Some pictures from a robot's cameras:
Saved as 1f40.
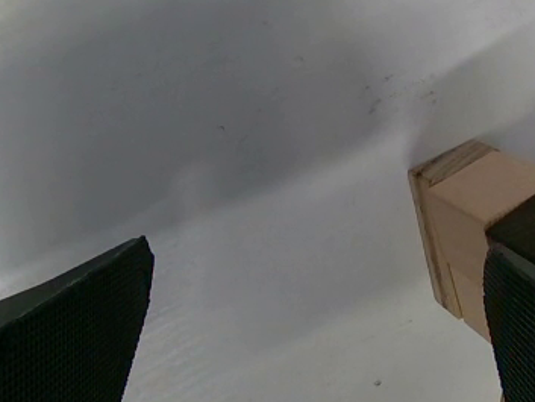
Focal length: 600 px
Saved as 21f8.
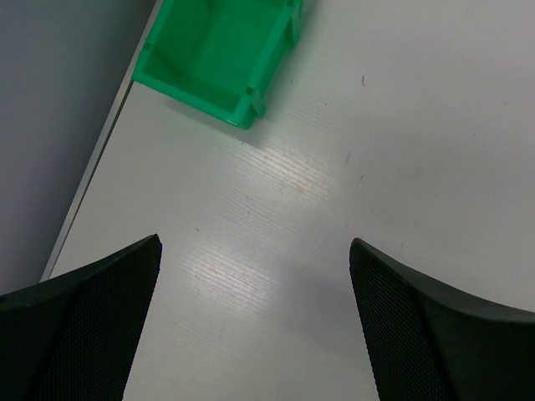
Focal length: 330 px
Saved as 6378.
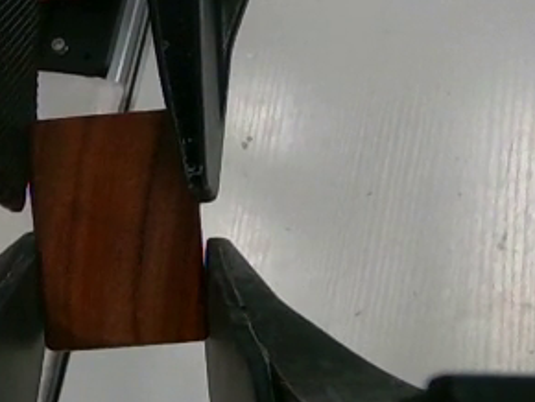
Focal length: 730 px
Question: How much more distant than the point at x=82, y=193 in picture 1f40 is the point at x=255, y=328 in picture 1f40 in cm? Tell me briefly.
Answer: Around 3.5 cm, I think.

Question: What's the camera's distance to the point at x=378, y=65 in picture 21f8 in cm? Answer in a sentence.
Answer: It's 36.3 cm away.

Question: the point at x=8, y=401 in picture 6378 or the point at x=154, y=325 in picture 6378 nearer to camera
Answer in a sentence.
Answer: The point at x=8, y=401 in picture 6378 is closer.

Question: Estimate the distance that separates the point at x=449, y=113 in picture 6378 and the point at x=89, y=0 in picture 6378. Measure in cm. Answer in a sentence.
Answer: They're about 26.2 cm apart.

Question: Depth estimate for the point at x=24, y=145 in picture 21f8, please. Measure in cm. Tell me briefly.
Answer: Somewhere near 34.8 cm.

